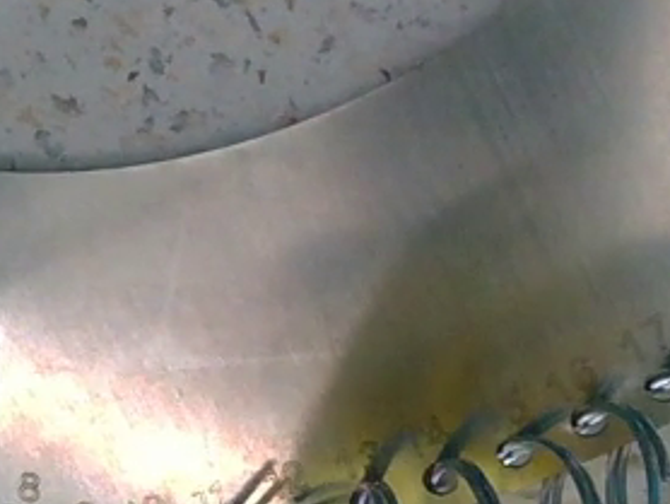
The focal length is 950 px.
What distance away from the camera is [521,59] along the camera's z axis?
0.346 ft

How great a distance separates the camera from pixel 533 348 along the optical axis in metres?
0.11

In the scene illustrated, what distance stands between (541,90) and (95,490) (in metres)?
0.07

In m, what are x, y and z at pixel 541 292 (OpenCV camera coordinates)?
(0.024, 0.005, 0.110)

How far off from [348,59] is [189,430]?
1.97 inches

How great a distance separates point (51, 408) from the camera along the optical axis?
0.402ft

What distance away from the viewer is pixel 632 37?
0.10 m

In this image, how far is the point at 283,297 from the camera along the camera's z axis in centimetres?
11.5

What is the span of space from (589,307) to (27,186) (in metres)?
0.07

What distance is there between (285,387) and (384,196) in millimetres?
27

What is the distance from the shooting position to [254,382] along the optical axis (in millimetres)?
118

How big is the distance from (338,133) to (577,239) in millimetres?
30

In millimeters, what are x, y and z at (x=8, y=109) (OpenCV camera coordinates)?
(-40, -17, 116)

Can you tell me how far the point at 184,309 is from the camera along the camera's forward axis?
117 millimetres

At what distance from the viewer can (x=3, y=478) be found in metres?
0.12

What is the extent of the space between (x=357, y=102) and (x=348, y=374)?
0.03 meters

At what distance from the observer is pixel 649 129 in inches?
4.12

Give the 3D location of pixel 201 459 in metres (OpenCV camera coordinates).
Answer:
(-0.017, 0.026, 0.120)
